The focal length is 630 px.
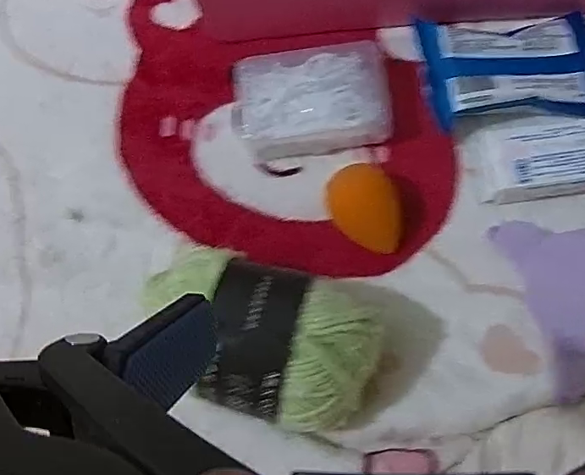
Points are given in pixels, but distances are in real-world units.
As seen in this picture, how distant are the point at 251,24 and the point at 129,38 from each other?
0.328 ft

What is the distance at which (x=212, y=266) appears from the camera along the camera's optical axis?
0.31m

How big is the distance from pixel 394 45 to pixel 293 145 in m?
0.10

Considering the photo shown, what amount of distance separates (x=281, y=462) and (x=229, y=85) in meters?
0.24

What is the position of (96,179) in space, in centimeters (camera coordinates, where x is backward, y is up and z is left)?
(-40.4, 3.5, 13.0)

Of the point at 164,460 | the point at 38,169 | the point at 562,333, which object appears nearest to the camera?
the point at 164,460

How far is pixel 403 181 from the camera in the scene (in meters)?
0.38

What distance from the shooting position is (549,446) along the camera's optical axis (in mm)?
306

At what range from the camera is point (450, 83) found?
0.36 metres

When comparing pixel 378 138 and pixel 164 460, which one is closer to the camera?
pixel 164 460

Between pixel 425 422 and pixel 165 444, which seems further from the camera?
pixel 425 422

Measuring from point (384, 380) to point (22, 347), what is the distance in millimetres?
222

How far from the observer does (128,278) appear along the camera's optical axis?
1.239 feet

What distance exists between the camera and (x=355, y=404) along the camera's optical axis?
0.31m

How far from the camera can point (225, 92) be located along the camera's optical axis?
41.1 centimetres

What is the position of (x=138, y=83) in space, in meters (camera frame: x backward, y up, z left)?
(-0.425, 0.103, 0.109)

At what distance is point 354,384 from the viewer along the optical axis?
0.979 feet

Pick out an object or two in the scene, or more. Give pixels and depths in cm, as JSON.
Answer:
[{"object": "green yarn ball", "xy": [310, 360], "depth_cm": 28.6}, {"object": "orange sponge", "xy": [367, 209], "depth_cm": 34.6}, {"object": "blue packet", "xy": [513, 68], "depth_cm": 36.3}, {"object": "white packet", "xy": [555, 162], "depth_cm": 34.5}]
